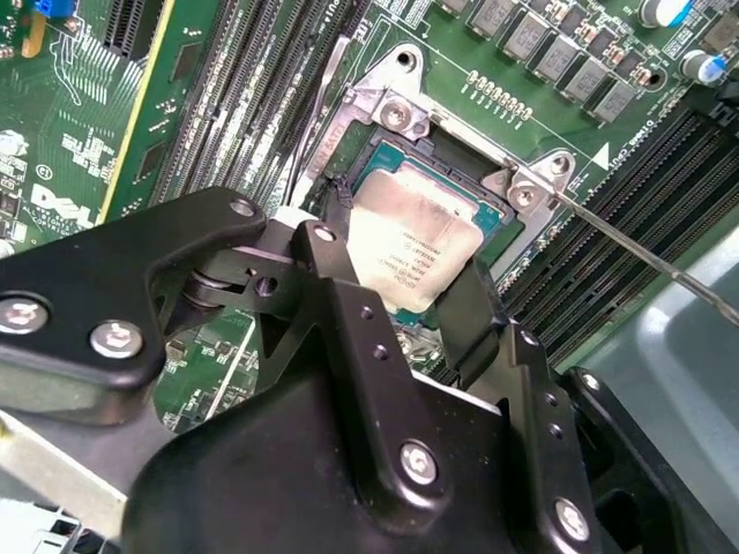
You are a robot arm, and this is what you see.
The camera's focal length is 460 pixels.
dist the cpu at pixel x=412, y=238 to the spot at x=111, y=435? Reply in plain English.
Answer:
Around 10.3 cm.
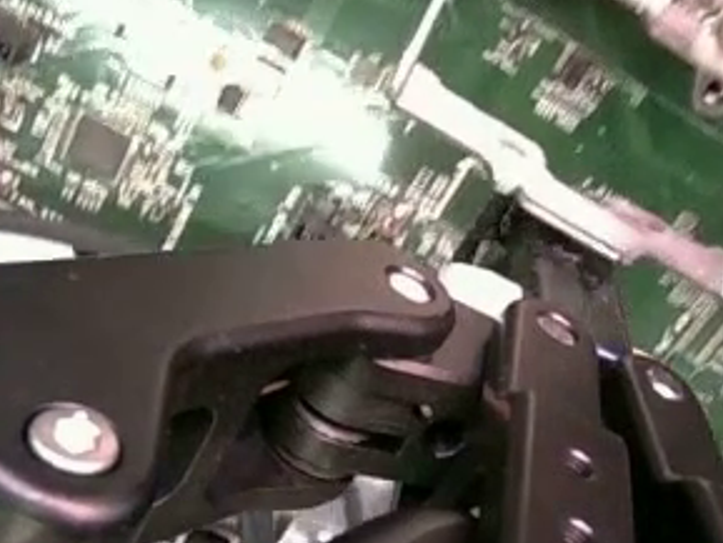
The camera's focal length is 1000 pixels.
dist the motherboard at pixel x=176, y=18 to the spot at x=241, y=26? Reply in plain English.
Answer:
Around 1.3 cm.
